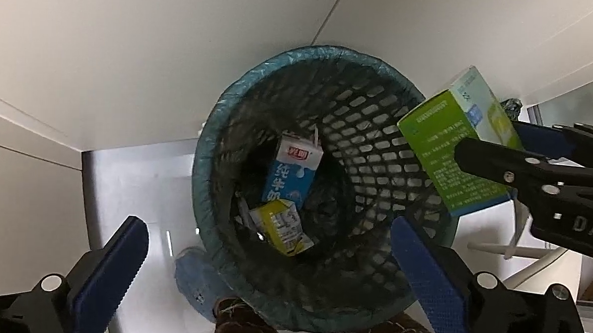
How far should the jaws open to grab the yellow carton at (283, 229) (cm)?
6.3
I'm trying to tell which is farther from the camera, the blue shoe cover at (196, 278) or the yellow carton at (283, 229).
blue shoe cover
distance the blue shoe cover at (196, 278) and the box at (450, 142)
Give it in cm.
66.5
